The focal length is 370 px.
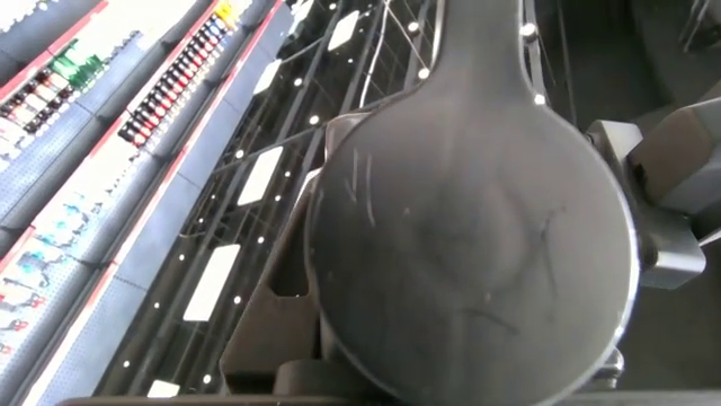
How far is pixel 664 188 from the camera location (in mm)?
194

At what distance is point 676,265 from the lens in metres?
0.185

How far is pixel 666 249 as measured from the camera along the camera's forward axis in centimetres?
18.8

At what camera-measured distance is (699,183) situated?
18.2 cm

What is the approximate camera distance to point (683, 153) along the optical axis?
0.602 feet

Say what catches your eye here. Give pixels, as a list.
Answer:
- black container [473, 237]

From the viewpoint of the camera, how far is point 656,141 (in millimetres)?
200

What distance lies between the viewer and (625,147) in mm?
218

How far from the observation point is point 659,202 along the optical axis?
19.9cm
